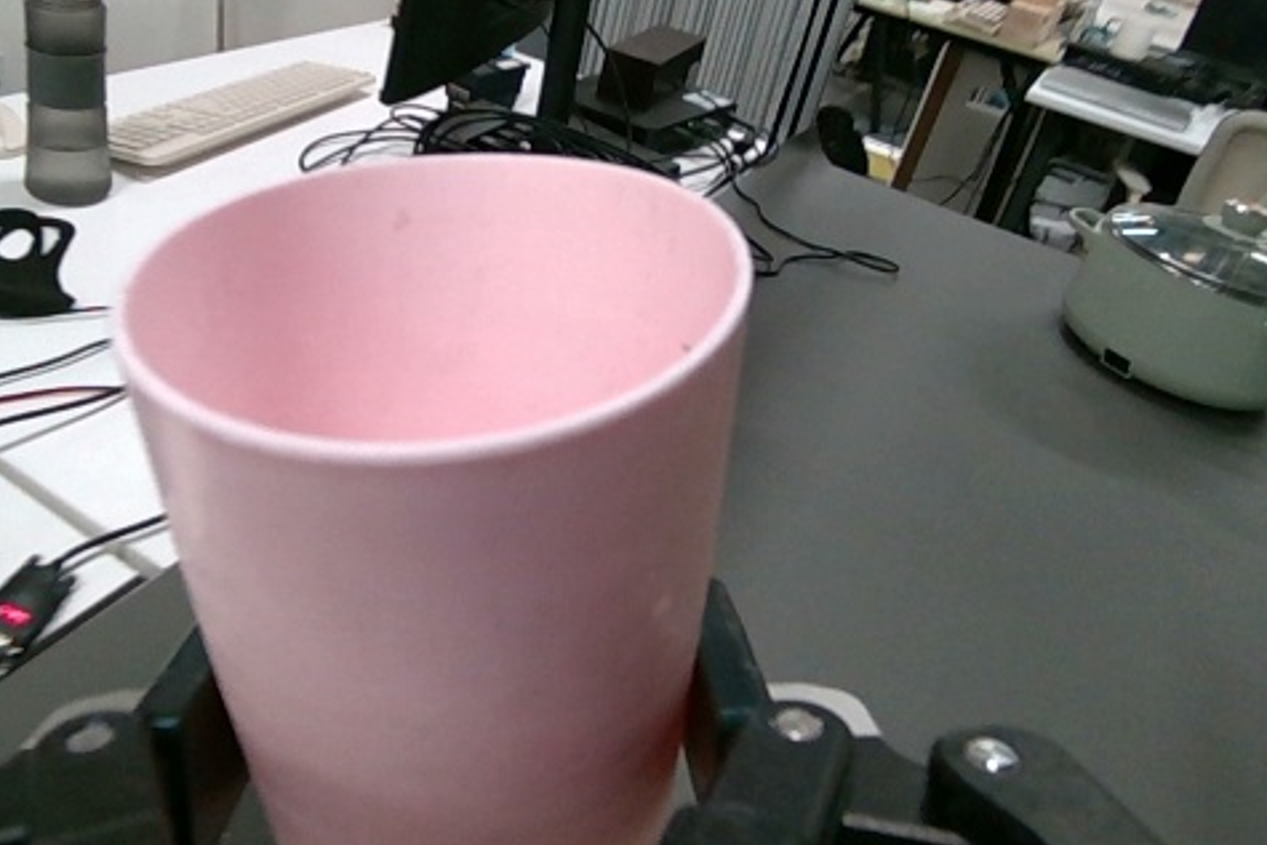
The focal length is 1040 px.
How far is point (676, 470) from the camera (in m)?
0.099
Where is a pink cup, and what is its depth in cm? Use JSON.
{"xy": [436, 379], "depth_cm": 15.4}
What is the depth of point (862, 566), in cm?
75.0
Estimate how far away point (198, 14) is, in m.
2.720
